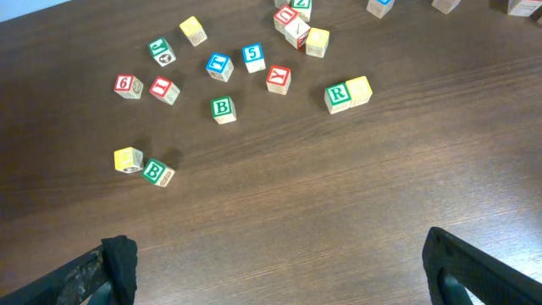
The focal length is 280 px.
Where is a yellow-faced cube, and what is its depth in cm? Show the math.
Pixel: (358, 85)
Opposite edges: (356, 78), (362, 103)
Apparent size = √((362 - 356)² + (103 - 78)²) = 26 px
Actual size ≈ 3.9 cm
Depth = focal length · actual size / apparent size = 280 · 3.9 / 26 = 42.0 cm
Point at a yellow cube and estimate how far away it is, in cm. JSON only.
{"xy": [190, 26], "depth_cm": 46.5}
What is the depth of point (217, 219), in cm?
40.6
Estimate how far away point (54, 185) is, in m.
0.455
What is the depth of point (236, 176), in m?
0.419
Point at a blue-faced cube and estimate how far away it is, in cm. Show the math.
Pixel: (218, 64)
Opposite edges: (208, 61), (231, 72)
Apparent size = √((231 - 208)² + (72 - 61)²) = 25 px
Actual size ≈ 4.0 cm
Depth = focal length · actual size / apparent size = 280 · 4.0 / 25 = 44.8 cm
